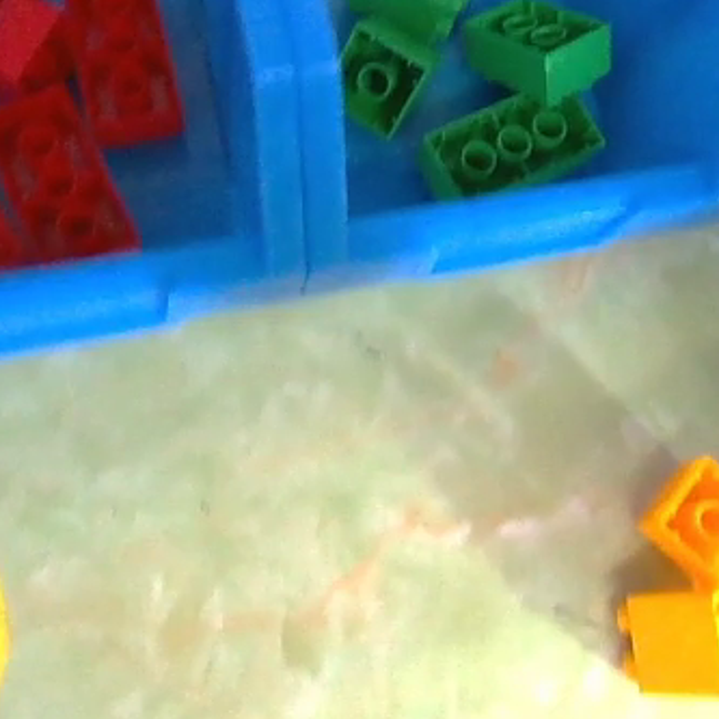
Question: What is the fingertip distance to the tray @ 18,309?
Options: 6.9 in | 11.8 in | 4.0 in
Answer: 6.9 in

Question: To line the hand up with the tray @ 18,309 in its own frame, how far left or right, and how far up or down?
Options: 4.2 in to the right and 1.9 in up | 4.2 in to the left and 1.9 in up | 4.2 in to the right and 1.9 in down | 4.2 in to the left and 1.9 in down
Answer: 4.2 in to the left and 1.9 in down

